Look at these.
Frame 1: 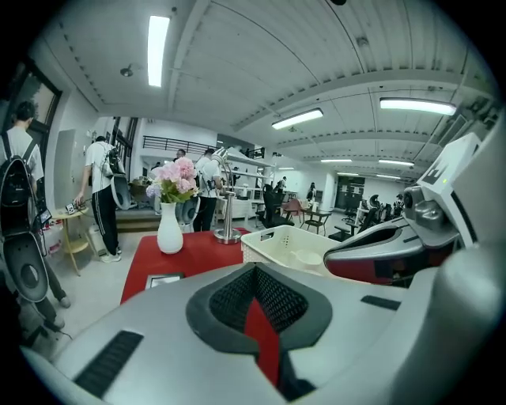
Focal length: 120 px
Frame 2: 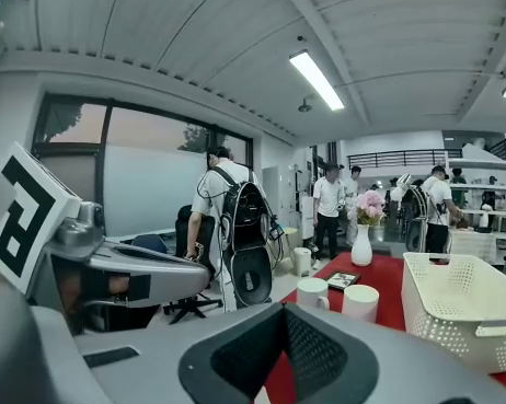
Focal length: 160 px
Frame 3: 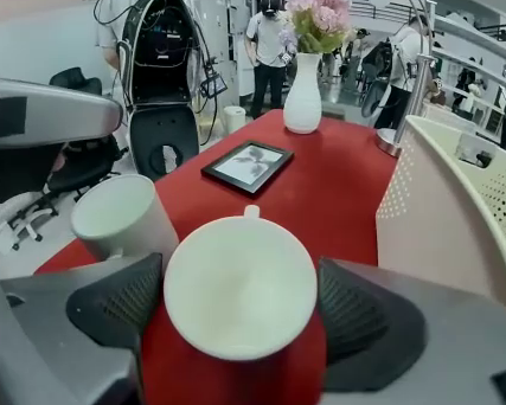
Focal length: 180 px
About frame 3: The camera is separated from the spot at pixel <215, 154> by 1.2 ft.
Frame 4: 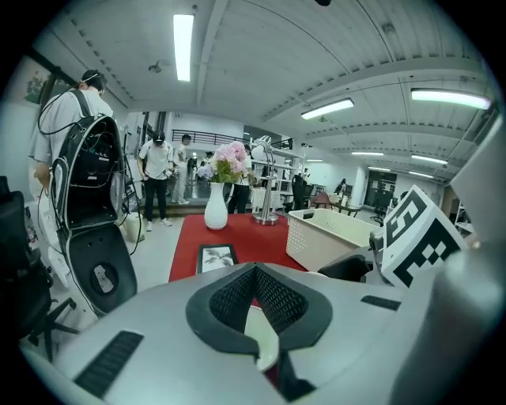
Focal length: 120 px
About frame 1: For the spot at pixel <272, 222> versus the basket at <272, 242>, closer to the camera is the basket at <272, 242>.
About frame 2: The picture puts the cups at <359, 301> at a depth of 0.9 ft.
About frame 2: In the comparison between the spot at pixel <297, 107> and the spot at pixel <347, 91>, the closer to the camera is the spot at pixel <347, 91>.
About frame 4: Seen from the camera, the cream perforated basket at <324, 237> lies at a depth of 0.8 ft.
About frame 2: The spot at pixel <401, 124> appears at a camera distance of 7.8 ft.
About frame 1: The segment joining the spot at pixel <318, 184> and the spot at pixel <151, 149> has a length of 24.4 ft.
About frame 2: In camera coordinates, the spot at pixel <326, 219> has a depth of 8.2 ft.
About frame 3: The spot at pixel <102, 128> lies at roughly 0.3 ft from the camera.
